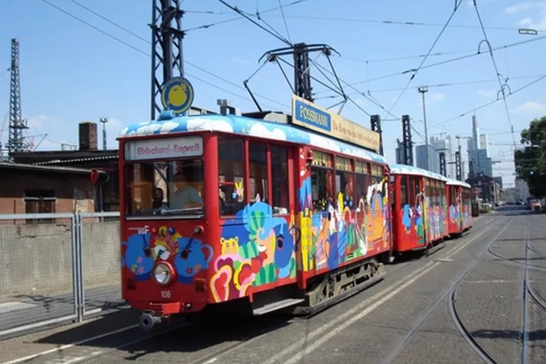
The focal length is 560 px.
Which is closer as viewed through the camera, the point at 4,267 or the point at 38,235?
the point at 4,267

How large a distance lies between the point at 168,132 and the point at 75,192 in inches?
476

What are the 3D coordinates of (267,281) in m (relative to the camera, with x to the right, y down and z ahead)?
(-0.08, 1.45, 8.20)

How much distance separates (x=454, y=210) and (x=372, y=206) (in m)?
17.0

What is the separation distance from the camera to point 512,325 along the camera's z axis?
844 cm

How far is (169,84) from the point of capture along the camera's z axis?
502 inches

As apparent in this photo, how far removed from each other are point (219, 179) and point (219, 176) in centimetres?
4

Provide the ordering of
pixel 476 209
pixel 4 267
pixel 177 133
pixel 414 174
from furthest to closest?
pixel 476 209
pixel 414 174
pixel 4 267
pixel 177 133

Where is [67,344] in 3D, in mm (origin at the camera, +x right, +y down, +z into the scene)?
(-3079, 2433, 8438)

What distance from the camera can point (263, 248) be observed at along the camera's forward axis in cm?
813

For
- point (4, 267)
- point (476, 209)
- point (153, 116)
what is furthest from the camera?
point (476, 209)

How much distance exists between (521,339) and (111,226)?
10963 mm

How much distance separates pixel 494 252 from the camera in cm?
2089

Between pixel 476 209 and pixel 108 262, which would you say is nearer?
pixel 108 262

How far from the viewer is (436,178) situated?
2335 centimetres

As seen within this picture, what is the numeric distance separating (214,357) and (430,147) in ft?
163

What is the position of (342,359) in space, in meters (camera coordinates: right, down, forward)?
(0.84, 2.15, 6.77)

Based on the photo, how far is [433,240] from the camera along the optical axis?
72.6 feet

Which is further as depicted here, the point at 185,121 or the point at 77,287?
the point at 77,287

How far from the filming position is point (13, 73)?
2057 inches

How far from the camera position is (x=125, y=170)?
8.18m

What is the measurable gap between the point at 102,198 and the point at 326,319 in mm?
13565

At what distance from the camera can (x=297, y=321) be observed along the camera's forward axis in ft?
30.2
